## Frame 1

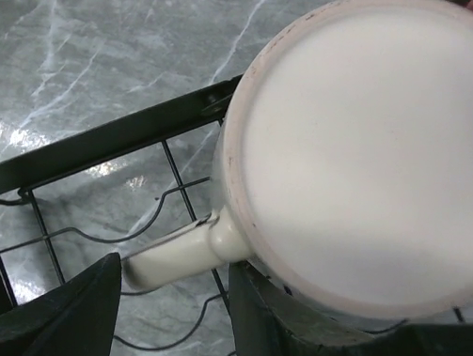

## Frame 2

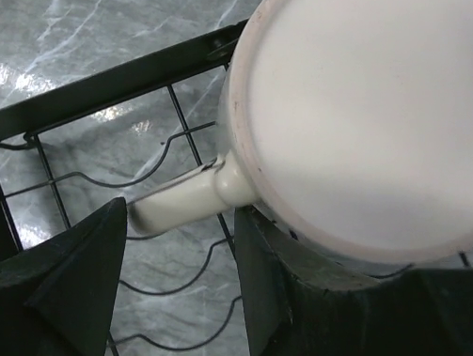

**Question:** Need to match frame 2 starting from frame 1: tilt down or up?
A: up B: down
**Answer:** B: down

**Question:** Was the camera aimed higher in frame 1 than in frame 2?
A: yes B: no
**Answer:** A: yes

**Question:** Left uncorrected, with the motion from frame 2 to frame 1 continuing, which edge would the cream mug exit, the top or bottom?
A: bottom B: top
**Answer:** A: bottom

